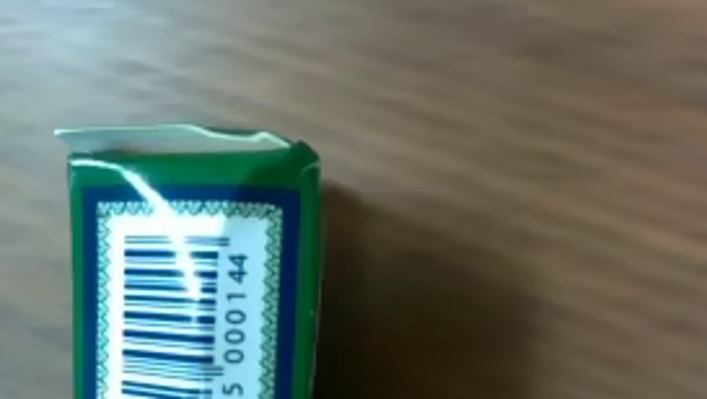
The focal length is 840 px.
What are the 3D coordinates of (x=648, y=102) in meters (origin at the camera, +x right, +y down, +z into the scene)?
(0.032, -0.011, 0.103)

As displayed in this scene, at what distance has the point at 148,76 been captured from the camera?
0.12 metres

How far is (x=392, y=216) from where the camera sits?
10.8 cm

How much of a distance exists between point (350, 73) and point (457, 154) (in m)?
0.02

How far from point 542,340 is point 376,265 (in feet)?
0.07

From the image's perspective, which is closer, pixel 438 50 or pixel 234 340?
pixel 234 340

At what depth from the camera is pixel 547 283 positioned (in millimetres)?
104

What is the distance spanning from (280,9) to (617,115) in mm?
43

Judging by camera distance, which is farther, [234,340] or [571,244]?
[571,244]

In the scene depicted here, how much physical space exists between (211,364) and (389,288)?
3.9 centimetres

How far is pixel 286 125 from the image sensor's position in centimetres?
11.1

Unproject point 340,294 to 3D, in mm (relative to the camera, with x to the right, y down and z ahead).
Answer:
(-2, 12, 109)

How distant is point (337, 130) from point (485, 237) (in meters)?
0.02

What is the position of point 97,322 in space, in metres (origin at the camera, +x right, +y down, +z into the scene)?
(-0.023, 0.011, 0.073)

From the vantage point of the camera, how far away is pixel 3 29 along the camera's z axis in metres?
0.12

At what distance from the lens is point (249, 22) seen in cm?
11.2

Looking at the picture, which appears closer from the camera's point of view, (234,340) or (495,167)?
(234,340)

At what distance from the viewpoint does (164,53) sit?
11.5 cm

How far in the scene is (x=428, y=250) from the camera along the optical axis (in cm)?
10.7

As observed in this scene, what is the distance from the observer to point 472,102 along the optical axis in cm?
10.6
